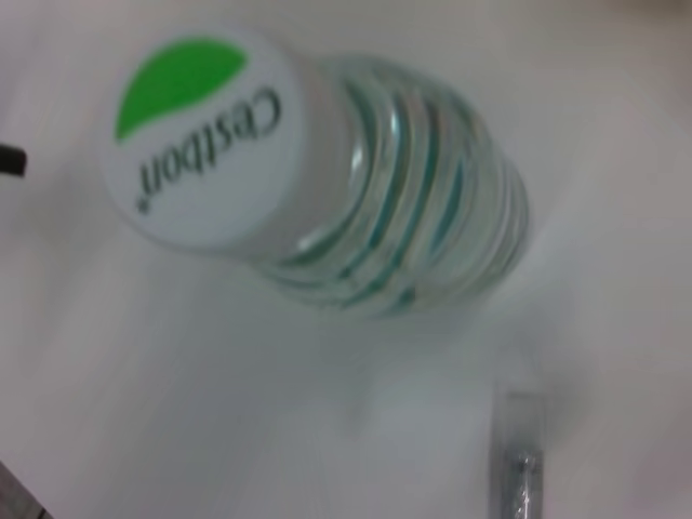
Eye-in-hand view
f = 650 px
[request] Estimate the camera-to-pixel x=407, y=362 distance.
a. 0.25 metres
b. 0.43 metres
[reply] a. 0.25 metres
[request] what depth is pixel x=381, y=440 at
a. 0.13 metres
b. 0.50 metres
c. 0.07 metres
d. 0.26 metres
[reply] d. 0.26 metres
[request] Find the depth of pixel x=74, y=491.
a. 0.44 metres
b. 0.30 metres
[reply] b. 0.30 metres
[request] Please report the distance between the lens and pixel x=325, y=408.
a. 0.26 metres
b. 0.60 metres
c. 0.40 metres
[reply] a. 0.26 metres
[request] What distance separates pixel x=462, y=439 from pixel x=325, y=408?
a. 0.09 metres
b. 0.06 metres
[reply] b. 0.06 metres
